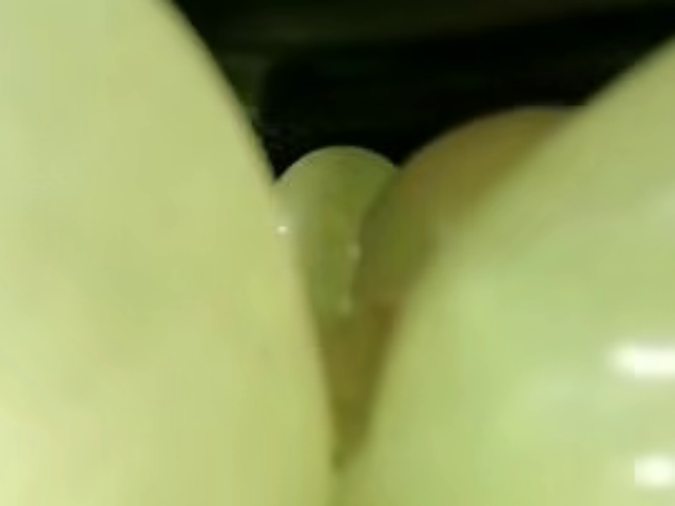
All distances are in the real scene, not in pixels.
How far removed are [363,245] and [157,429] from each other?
0.029m

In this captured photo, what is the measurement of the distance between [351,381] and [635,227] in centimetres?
2.5

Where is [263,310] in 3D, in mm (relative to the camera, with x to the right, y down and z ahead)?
(-5, 4, 55)

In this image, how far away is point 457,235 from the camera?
0.062m

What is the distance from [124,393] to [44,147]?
1.6 cm

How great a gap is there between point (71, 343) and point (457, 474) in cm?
3.1

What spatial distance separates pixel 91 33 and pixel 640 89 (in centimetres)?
4.0

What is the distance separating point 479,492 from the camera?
0.058m

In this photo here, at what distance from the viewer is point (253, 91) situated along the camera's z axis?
0.067m

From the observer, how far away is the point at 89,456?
49 millimetres

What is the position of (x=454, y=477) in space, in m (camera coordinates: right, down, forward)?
(0.009, 0.018, 0.059)

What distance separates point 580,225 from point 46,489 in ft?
0.139

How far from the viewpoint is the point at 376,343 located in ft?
0.210

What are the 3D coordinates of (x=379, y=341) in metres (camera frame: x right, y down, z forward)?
(0.003, 0.007, 0.064)

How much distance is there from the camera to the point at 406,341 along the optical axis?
0.201 ft

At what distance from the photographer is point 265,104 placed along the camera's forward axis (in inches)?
2.70

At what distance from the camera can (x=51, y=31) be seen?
0.156 feet

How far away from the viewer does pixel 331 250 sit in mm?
73
